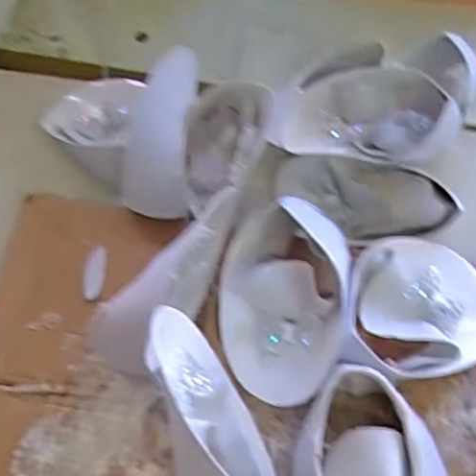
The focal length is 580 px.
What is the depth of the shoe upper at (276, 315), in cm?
47.3
